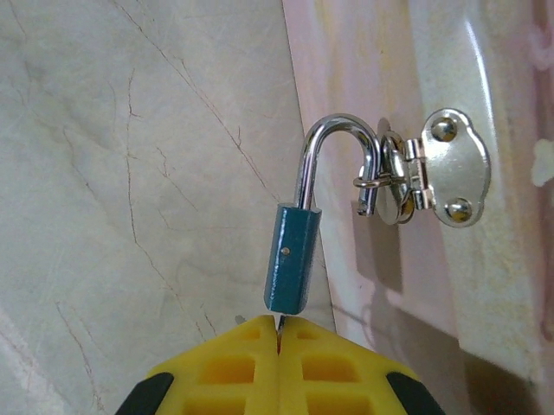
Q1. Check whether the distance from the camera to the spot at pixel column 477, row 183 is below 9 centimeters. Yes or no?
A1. yes

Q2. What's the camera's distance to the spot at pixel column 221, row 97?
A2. roughly 13 centimeters

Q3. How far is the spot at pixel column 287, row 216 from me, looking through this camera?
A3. roughly 8 centimeters

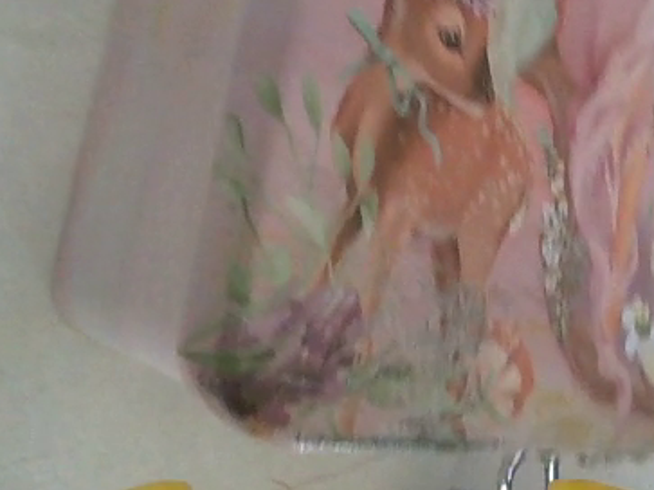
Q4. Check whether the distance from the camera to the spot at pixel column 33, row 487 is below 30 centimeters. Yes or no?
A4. yes

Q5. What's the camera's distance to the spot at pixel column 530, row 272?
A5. roughly 13 centimeters

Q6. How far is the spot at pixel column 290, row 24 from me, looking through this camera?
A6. roughly 10 centimeters

